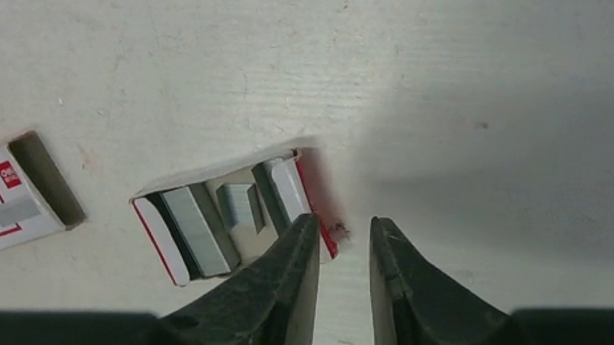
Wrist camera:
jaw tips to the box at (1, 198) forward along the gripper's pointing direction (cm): 4
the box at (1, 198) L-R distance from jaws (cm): 13 to the left
